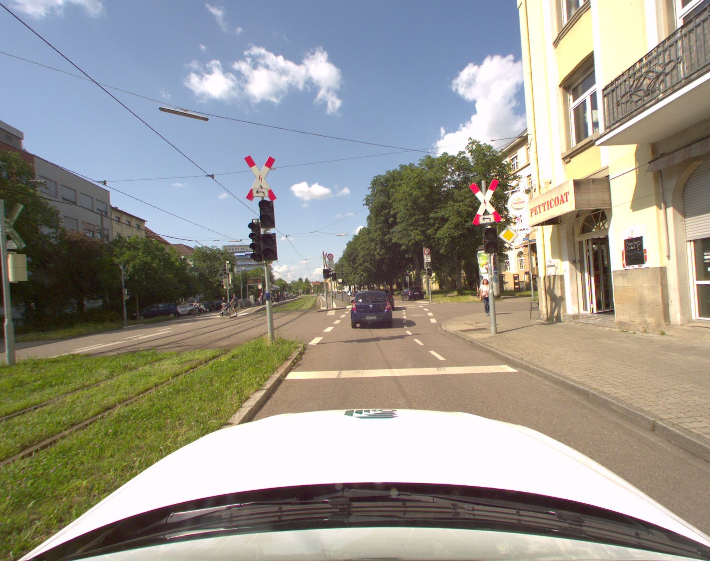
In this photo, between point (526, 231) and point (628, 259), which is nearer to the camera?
point (628, 259)

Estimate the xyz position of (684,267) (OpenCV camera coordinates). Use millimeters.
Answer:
(6886, -268, 6442)

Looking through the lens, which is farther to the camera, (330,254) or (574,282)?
(330,254)

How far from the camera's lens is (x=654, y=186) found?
676 cm

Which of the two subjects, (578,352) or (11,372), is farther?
(11,372)

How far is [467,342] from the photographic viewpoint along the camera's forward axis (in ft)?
29.4

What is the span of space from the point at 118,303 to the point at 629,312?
1658 inches

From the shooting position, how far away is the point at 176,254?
1856 inches

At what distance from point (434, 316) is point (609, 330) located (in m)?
9.07

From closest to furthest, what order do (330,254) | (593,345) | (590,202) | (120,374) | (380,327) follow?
1. (593,345)
2. (120,374)
3. (590,202)
4. (380,327)
5. (330,254)

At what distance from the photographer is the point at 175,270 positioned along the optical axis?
149 ft

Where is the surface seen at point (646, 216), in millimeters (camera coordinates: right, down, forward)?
(6524, -1406, 6936)

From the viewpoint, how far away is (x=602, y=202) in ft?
25.9

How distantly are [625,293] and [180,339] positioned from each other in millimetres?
14481

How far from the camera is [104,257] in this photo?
31.6 metres

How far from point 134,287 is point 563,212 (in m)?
32.5

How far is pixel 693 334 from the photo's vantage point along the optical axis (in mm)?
6002

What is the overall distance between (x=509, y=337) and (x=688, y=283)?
374 centimetres

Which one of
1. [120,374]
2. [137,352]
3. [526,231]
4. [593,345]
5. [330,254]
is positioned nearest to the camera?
[593,345]

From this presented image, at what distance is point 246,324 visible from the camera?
17.4 metres

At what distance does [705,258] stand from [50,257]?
37400mm

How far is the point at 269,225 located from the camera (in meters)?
8.87

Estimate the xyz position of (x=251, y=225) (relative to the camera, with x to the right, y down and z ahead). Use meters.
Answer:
(-2.77, -1.46, 8.77)
